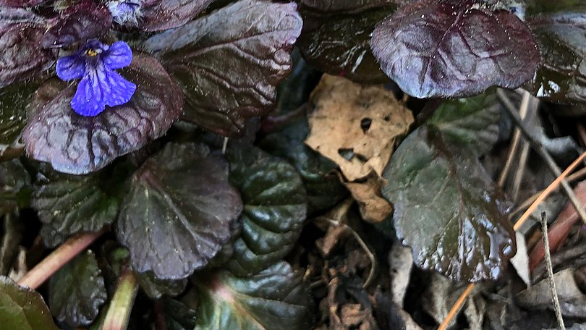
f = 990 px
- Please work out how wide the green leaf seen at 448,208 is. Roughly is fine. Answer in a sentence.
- A grasp on the green leaf seen at 448,208 requires a jaw opening of about 2 cm.
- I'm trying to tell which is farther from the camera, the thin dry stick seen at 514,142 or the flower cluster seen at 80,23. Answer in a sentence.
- In this photo, of the thin dry stick seen at 514,142 and the flower cluster seen at 80,23, the more distant one is the thin dry stick.
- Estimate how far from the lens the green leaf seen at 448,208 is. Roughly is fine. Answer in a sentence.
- The distance from the camera to the green leaf seen at 448,208 is 18 cm.
